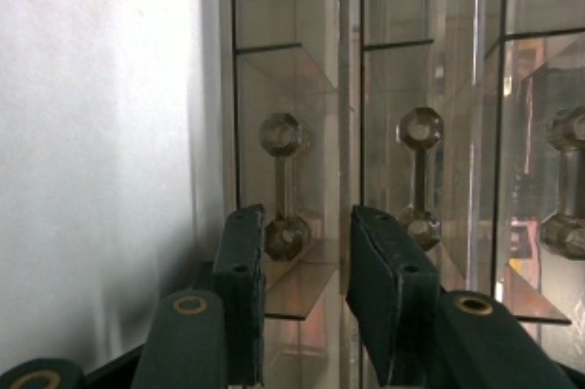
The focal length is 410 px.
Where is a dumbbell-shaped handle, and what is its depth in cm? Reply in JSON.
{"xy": [580, 125], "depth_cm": 7.9}
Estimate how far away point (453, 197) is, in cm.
9.3
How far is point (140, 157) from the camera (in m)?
0.08
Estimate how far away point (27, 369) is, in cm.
4.9
